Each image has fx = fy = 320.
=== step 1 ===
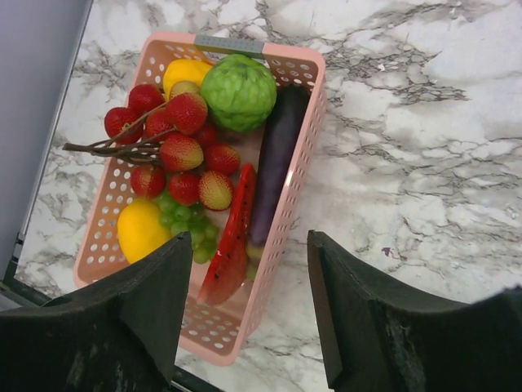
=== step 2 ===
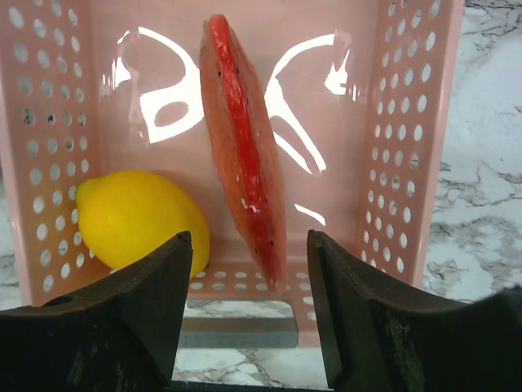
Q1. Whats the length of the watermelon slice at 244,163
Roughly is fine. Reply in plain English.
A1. Taking its longest dimension, the watermelon slice at 244,163 measures about 15 centimeters.

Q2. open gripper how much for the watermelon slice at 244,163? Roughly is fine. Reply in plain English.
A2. The true width of the watermelon slice at 244,163 is 4 centimeters.

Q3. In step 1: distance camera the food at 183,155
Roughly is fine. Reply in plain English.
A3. The food at 183,155 is at a depth of 29 centimeters.

